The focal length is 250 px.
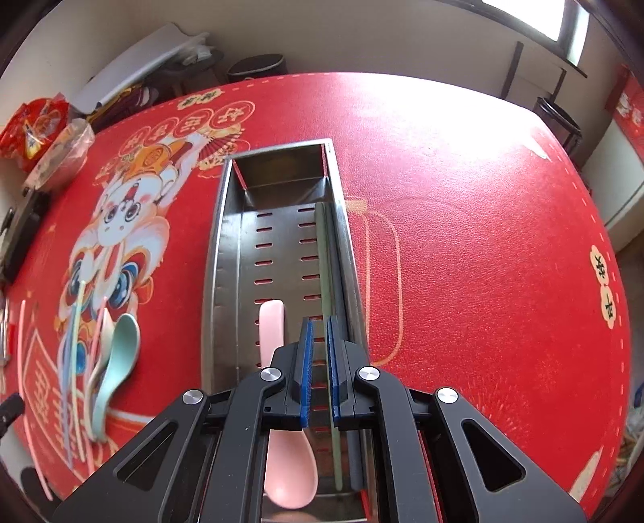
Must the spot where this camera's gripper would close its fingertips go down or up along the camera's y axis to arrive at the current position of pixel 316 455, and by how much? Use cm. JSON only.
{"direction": "down", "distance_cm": 8.9}

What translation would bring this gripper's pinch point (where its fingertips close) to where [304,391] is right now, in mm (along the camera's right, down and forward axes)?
(-5, 3, -56)

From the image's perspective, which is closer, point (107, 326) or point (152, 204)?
point (107, 326)

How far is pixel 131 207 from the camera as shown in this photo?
247 millimetres

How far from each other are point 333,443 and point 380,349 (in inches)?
2.88

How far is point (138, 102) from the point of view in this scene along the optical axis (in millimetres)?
520

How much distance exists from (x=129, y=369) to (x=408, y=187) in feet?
0.994

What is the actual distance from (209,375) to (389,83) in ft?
1.502

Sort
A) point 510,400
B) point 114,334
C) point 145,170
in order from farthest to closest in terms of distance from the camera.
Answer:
point 145,170, point 114,334, point 510,400

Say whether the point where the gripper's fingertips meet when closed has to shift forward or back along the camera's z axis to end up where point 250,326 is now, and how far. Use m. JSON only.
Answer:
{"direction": "forward", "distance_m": 0.045}

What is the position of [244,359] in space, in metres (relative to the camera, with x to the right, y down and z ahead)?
(-0.052, 0.066, 0.164)

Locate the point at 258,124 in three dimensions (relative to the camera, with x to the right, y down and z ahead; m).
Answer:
(-0.078, -0.190, 0.284)

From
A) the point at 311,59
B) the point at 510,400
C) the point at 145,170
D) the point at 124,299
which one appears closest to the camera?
the point at 510,400

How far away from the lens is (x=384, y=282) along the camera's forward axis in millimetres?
182

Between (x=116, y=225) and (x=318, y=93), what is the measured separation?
339 mm

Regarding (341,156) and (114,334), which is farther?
(341,156)

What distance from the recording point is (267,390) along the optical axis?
0.071 metres

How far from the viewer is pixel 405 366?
15.5cm

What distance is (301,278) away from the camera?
0.615ft

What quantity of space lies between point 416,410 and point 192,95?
0.576 m

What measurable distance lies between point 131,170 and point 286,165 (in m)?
0.275

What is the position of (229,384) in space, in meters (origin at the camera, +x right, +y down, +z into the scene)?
(-0.058, 0.076, 0.143)

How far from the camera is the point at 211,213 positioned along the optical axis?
224 millimetres

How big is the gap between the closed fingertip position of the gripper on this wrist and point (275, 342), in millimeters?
36

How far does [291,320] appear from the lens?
17.4 centimetres

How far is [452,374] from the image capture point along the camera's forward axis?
0.148 metres
